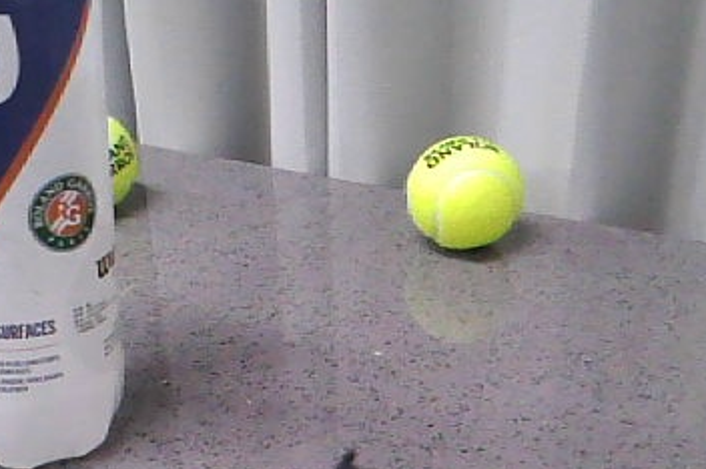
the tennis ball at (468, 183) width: 6.6 cm
